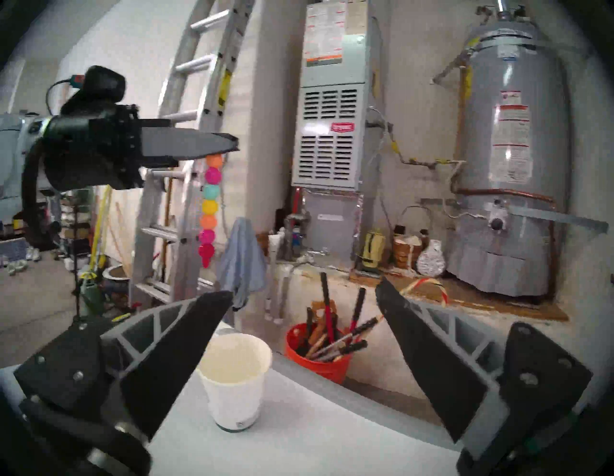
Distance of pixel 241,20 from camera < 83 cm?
nope

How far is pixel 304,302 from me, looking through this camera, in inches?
Approximately 51.0 in.

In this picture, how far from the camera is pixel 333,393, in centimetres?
Around 29.3 cm.

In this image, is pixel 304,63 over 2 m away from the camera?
nope

